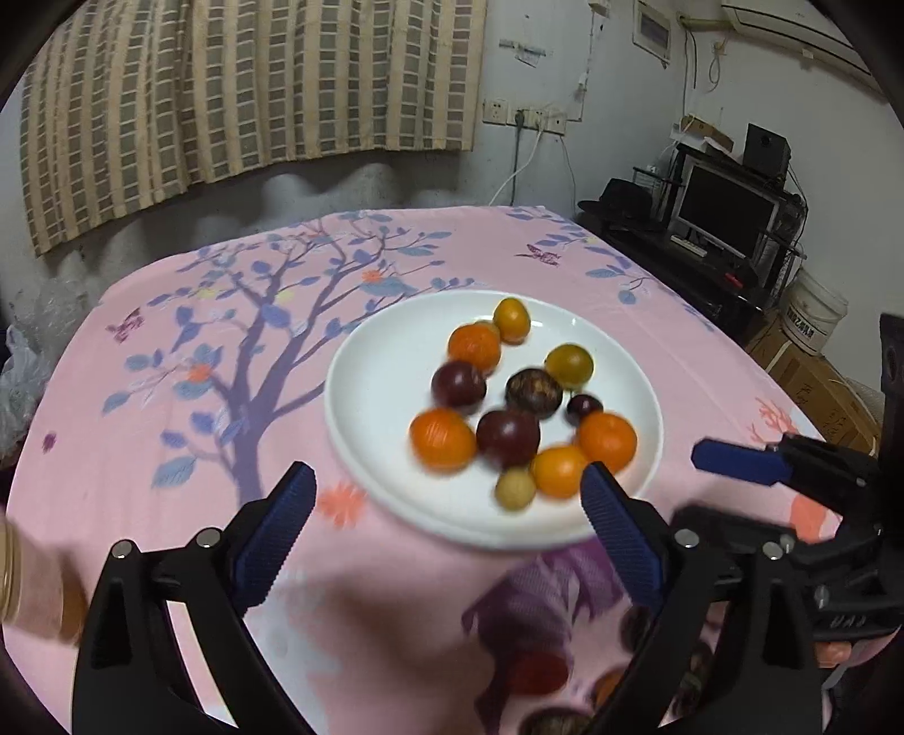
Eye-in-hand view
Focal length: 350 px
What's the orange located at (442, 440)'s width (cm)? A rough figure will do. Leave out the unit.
4
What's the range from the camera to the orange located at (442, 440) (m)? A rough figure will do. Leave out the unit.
0.20
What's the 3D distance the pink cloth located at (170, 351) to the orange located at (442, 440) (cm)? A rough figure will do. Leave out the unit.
31
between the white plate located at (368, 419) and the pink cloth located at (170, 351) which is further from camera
pink cloth
